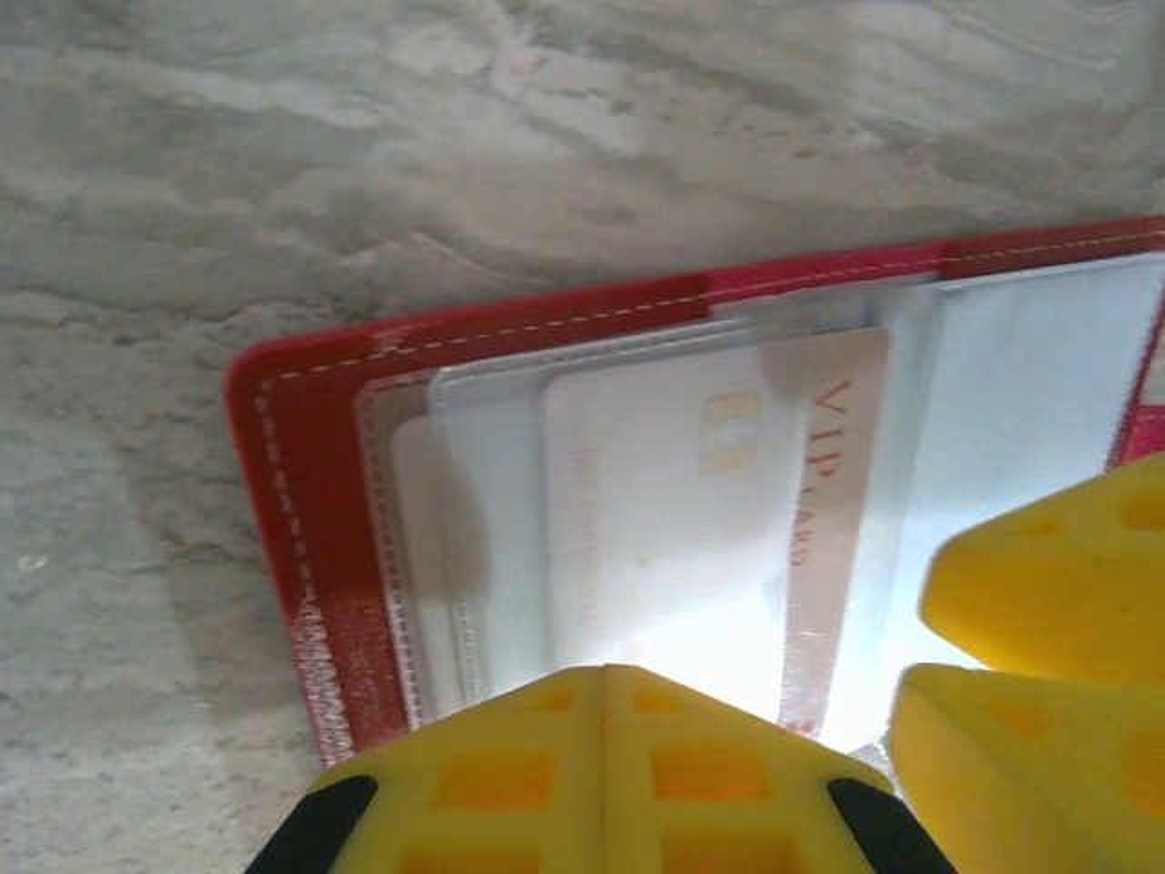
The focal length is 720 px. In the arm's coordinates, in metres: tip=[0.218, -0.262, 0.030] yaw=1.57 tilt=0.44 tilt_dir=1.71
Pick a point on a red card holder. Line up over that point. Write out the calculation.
Red card holder: pixel (292, 474)
Going straight down, the gripper lands at: (558, 641)
Error right in the picture ≈ -0.031 m
Error up in the picture ≈ 0.033 m
Picture right, in the arm's axes = (cos(yaw), sin(yaw)) = (cos(1.57), sin(1.57)) = (0.001, 1.000)
Picture up, in the arm's axes = (-sin(yaw), cos(yaw)) = (-1.000, 0.001)
Move = error right * picture right + error up * picture up = -0.031 * (0.001, 1.000) + 0.033 * (-1.000, 0.001) = (-0.033, -0.031) m
New position = tip + move = (0.218, -0.262) + (-0.033, -0.031) = (0.185, -0.293) m
Length of the move = sqrt((-0.033)^2 + (-0.031)^2) = 0.045 m
Lined up before moving (within 0.02 m)? 0.045 >= 0.02, so no
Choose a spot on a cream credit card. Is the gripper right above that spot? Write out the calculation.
Cream credit card: pixel (674, 528)
Going straight down, the gripper lands at: (558, 641)
Error right in the picture ≈ 0.019 m
Error up in the picture ≈ 0.015 m
Picture right, in the arm's axes = (cos(yaw), sin(yaw)) = (cos(1.57), sin(1.57)) = (0.001, 1.000)
Picture up, in the arm's axes = (-sin(yaw), cos(yaw)) = (-1.000, 0.001)
Move = error right * picture right + error up * picture up = 0.019 * (0.001, 1.000) + 0.015 * (-1.000, 0.001) = (-0.015, 0.019) m
New position = tip + move = (0.218, -0.262) + (-0.015, 0.019) = (0.203, -0.243) m
Length of the move = sqrt((-0.015)^2 + 0.019^2) = 0.024 m
Lined up (within 0.02 m)? 0.024 >= 0.02, so no
